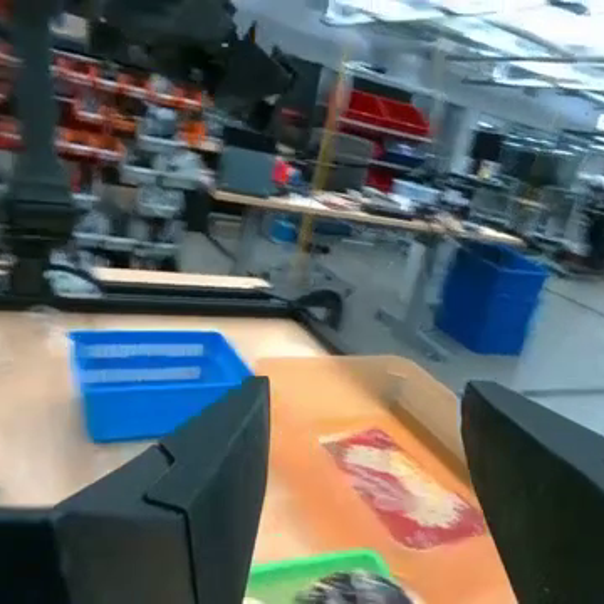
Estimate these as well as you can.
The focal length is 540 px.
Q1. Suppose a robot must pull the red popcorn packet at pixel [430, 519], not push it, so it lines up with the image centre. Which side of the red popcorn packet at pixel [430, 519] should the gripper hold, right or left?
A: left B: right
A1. A

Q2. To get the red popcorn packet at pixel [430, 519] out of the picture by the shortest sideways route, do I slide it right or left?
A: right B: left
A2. A

